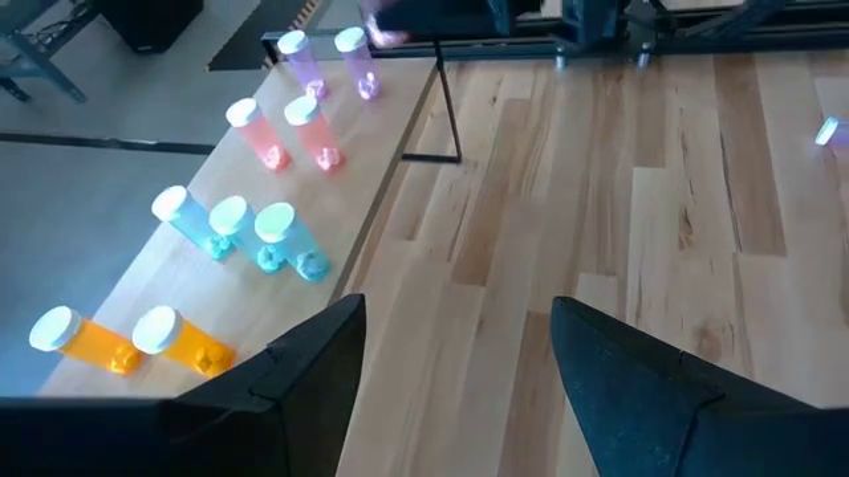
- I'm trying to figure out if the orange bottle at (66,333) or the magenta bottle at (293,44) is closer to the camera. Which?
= orange bottle
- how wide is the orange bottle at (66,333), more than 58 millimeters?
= no
